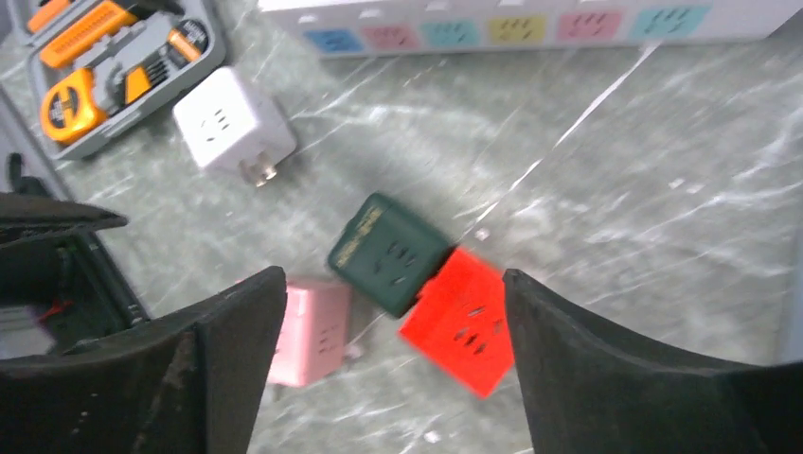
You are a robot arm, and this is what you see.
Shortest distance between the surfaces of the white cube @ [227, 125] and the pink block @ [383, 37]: 8.3 centimeters
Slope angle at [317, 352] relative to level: 90°
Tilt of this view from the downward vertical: 18°
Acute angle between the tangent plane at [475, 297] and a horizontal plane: 7°
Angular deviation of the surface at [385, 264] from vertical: 86°
